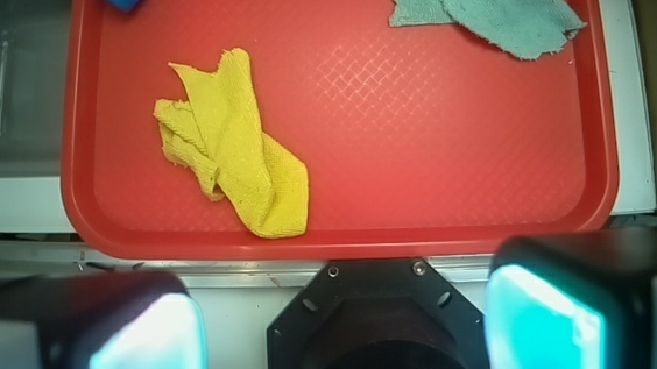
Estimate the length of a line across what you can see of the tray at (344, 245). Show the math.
True size ≈ 42.3 cm
Edges: (69, 69), (605, 60)
Size in the image = sqrt((605 - 69)^2 + (69 - 60)^2) = 536 px
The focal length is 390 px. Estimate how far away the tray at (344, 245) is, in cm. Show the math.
Distance = focal length * true size / size in the image = 390 * 42.3 / 536 = 30.8 cm
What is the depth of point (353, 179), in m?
0.299
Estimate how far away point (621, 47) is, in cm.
32.6
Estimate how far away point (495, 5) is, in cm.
30.3
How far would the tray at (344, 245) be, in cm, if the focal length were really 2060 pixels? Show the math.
Distance = focal length * true size / size in the image = 2060 * 42.3 / 536 = 162.6 cm
